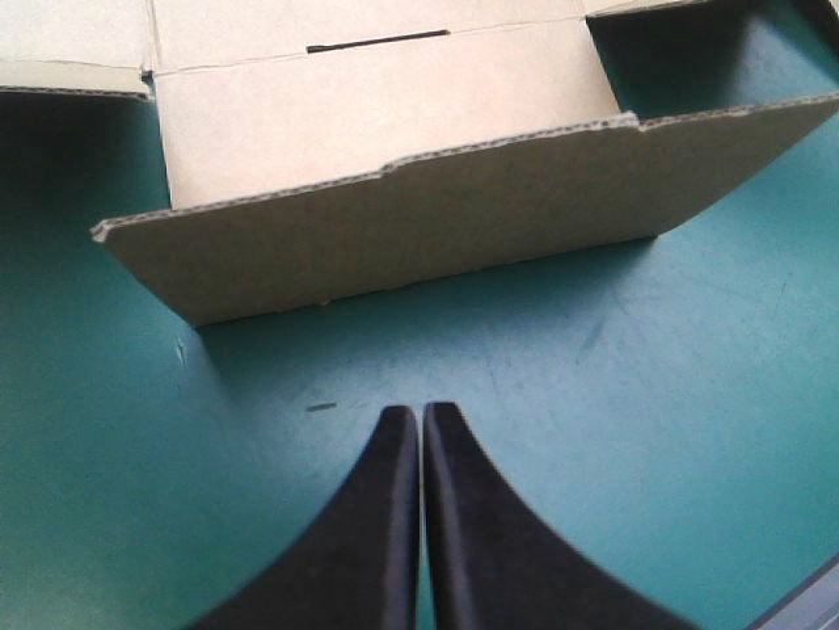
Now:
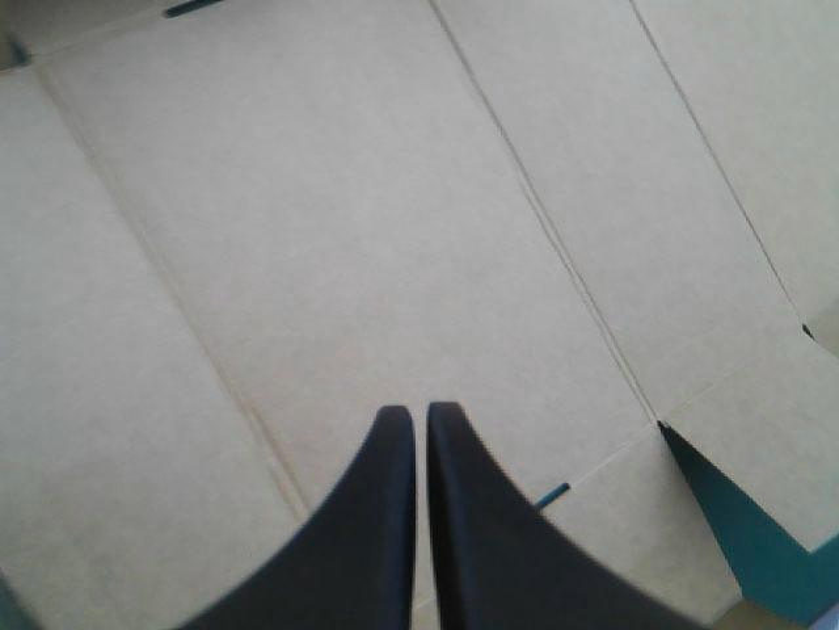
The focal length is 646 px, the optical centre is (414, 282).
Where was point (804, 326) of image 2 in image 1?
out of view
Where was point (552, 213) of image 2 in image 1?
out of view
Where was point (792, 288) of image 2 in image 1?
out of view
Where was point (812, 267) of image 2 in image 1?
out of view
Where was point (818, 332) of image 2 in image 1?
out of view
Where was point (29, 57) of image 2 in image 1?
out of view
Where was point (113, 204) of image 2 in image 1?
out of view
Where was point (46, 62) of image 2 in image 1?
out of view
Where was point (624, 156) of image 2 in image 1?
out of view
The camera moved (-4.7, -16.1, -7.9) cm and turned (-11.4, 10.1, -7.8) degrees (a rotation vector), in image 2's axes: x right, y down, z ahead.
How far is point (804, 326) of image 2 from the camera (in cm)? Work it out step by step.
Same point in image 1: out of view, so can't triangulate
Depth by eye: about 38.4 cm
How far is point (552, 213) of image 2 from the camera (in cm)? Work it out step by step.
Same point in image 1: out of view, so can't triangulate
Depth by eye: about 34.4 cm
